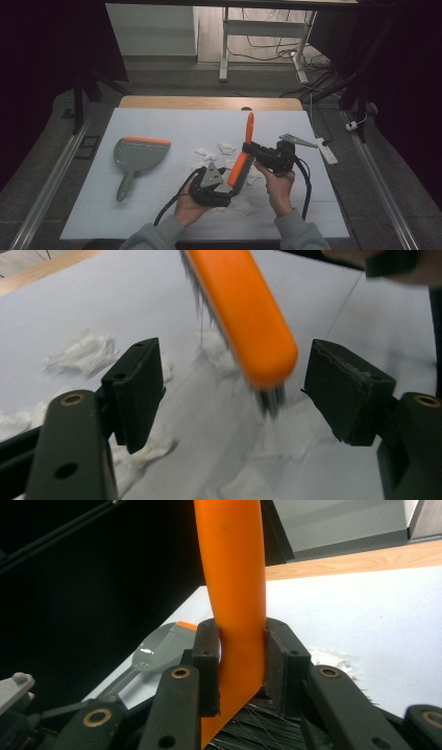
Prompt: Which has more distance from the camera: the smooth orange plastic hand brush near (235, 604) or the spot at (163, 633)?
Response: the spot at (163, 633)

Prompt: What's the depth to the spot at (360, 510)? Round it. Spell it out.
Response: sixty-one inches

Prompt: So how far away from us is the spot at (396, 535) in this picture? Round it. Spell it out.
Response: fifty-eight inches

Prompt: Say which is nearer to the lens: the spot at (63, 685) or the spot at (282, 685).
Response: the spot at (282, 685)

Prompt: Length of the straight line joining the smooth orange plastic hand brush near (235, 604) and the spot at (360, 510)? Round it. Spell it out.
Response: seventy-five inches

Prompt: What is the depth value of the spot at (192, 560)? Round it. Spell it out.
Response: forty-one inches

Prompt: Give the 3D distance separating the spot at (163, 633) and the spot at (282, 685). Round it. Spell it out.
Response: twenty inches

